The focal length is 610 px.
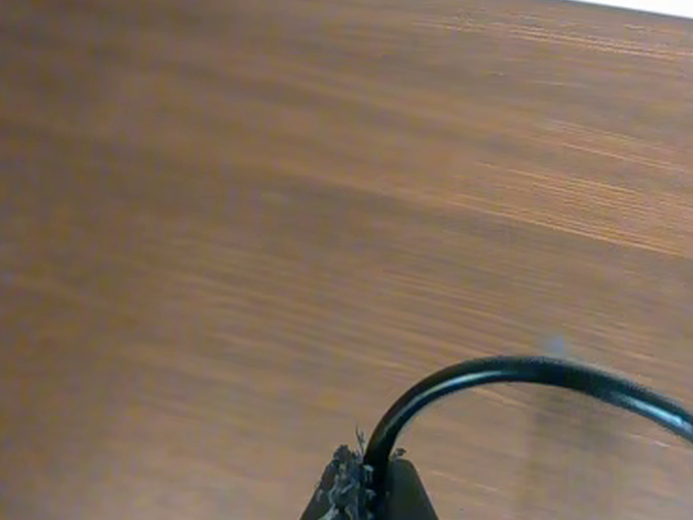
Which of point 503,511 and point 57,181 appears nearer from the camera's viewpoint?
point 503,511

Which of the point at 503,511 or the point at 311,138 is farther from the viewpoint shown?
the point at 311,138

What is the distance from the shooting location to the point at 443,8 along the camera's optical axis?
39.4 cm

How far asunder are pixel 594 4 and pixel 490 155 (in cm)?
12.1

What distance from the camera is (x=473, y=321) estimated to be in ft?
1.130

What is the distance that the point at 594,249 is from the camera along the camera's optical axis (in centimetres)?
34.3

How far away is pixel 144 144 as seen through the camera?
406mm

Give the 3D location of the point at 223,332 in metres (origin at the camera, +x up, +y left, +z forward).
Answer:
(-0.043, 0.072, 0.367)

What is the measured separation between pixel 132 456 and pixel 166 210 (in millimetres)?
150

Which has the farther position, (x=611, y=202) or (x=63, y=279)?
(x=63, y=279)

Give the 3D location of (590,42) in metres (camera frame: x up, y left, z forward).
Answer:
(0.135, -0.152, 0.372)

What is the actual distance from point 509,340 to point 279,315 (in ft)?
0.439

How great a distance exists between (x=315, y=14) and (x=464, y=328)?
0.749ft

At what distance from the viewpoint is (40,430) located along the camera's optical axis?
37.1cm

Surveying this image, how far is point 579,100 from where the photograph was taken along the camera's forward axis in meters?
0.365

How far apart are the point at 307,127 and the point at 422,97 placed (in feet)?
0.244

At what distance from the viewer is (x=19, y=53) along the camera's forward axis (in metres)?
0.439

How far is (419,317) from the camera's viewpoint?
0.350 metres

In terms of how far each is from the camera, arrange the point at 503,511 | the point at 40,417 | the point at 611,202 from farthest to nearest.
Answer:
the point at 40,417, the point at 611,202, the point at 503,511

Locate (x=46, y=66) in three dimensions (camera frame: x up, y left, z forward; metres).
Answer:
(0.132, 0.205, 0.432)

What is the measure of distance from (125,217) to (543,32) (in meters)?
0.288

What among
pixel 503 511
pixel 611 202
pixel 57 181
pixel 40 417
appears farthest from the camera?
pixel 57 181

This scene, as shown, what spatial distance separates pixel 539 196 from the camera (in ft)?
1.165
